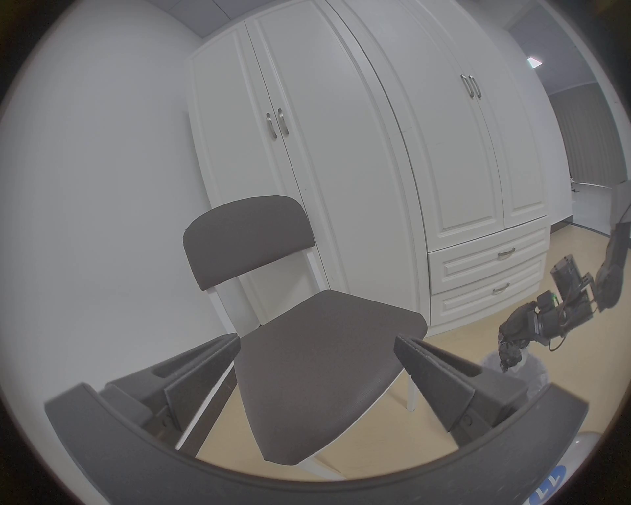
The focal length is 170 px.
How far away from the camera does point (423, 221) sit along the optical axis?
54.4 cm

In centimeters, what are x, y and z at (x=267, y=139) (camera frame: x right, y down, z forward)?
(-17.5, -41.6, 54.5)

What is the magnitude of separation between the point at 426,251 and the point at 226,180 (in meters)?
0.832

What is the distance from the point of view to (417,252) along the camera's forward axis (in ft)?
1.893

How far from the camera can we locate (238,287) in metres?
0.982

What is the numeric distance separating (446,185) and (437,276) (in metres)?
0.345

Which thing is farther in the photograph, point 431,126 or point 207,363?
point 431,126

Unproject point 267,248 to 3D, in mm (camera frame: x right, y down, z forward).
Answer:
(-140, -14, 494)

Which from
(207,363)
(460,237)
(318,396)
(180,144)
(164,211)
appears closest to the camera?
(207,363)

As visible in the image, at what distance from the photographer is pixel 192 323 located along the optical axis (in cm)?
63.9

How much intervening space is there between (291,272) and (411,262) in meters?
0.470

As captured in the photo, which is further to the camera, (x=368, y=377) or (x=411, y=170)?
(x=411, y=170)

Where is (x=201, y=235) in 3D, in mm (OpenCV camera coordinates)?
(-302, -47, 403)

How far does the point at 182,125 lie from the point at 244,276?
40.96 inches

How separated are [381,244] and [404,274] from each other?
0.513 feet

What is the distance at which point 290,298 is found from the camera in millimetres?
718

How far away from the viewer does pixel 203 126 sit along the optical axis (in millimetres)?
558

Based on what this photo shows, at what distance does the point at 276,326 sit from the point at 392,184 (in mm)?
580

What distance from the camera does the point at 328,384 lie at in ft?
0.778

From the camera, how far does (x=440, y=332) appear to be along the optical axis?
0.670 meters

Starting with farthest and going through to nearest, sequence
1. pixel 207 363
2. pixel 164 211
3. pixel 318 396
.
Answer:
pixel 164 211 → pixel 318 396 → pixel 207 363

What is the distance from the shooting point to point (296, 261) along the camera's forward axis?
2.173ft
